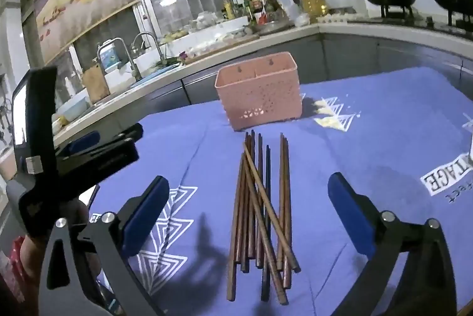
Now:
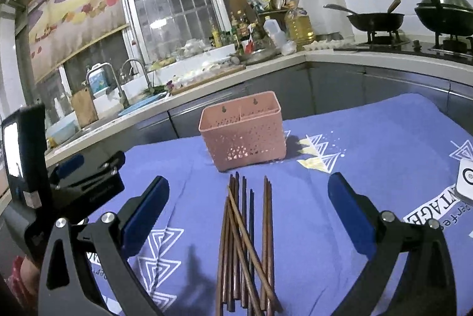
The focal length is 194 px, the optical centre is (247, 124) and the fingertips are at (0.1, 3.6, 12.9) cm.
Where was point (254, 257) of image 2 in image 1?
[271, 211]
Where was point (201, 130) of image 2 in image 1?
[217, 87]
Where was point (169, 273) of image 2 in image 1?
[180, 232]
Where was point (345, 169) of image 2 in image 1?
[360, 129]
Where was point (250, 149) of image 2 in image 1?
[266, 107]
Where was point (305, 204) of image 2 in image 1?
[322, 159]
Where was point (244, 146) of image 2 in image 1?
[260, 105]
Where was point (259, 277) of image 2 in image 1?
[276, 232]
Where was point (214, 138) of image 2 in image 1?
[229, 96]
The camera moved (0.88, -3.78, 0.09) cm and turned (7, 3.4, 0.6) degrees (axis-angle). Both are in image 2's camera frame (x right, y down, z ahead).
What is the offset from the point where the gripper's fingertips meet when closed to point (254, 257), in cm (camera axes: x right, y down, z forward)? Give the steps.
In image 1: (271, 211)
Lens distortion: too large to triangulate
Depth by eye ~ 20.7 cm
Right of the camera ~ 0.9 cm
Down from the camera ~ 17.2 cm
From the fingertips = (right, down, depth) - fingertips = (0.9, 17.2, 20.7) - (0.1, 3.6, 12.9) = (0.8, 13.6, 7.8) cm
If I closed now, would that point be between the fingertips? no
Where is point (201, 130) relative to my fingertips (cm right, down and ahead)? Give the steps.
In image 1: (217, 87)
Lens distortion: too large to triangulate
Depth by eye ~ 37.2 cm
Right of the camera ~ -9.1 cm
Down from the camera ~ 1.4 cm
From the fingertips = (right, down, depth) - fingertips = (-9.1, 1.4, 37.2) - (0.1, 3.6, 12.9) = (-9.2, -2.2, 24.3) cm
If I closed now, would that point be between the fingertips? no
